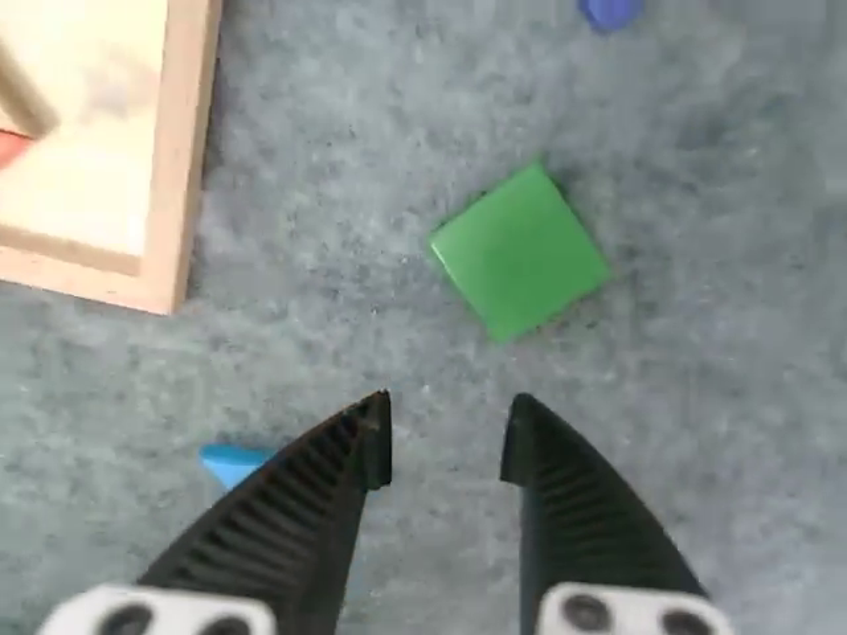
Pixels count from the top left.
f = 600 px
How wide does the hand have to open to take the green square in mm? Approx. 35 mm.
